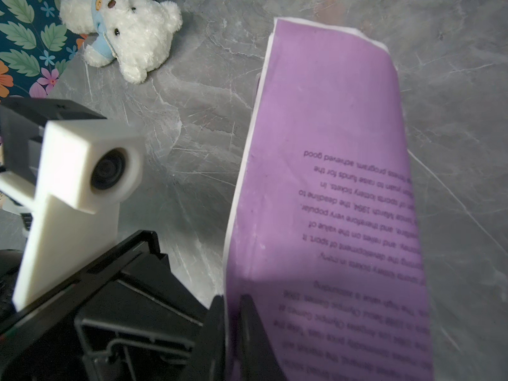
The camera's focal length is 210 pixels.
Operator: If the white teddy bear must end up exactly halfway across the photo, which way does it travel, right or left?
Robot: right
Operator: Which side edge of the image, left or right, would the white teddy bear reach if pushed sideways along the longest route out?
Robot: right
